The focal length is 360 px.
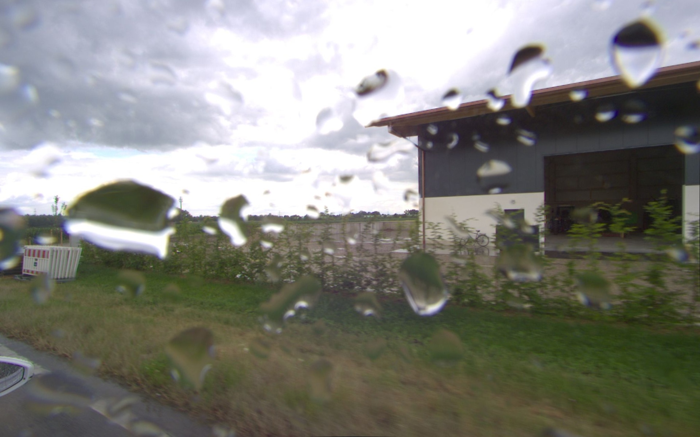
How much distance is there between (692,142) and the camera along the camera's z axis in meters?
17.0

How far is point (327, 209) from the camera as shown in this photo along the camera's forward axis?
8.52 m

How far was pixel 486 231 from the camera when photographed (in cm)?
2204

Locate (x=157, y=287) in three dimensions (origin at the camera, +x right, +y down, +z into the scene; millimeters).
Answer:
(-5527, 1706, 10243)

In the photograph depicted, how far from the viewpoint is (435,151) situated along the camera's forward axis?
23.6 metres

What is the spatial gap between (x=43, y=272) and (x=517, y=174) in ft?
73.7

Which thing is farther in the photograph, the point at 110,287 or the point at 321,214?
the point at 110,287

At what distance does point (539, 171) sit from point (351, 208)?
662 inches

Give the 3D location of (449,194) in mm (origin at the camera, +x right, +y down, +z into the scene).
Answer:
(6418, -1922, 23163)

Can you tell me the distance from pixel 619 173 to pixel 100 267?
1710 inches

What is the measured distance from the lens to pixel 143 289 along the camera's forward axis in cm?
1009

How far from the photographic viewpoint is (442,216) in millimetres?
23445

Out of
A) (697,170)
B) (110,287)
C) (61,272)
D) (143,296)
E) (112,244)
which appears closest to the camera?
(143,296)

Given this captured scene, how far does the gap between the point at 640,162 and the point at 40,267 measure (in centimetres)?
4591

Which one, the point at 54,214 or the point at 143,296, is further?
the point at 54,214

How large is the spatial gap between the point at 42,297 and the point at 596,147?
23.2m

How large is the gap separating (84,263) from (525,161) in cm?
2261

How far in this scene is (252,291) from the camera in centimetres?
896

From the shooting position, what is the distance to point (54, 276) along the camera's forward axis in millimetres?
11957

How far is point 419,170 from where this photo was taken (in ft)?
79.3

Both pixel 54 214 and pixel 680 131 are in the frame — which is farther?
pixel 54 214

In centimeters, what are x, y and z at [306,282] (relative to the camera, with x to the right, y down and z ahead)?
(-110, 138, 893)

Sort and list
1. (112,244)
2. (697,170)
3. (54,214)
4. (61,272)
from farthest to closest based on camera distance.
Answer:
(54,214), (697,170), (112,244), (61,272)
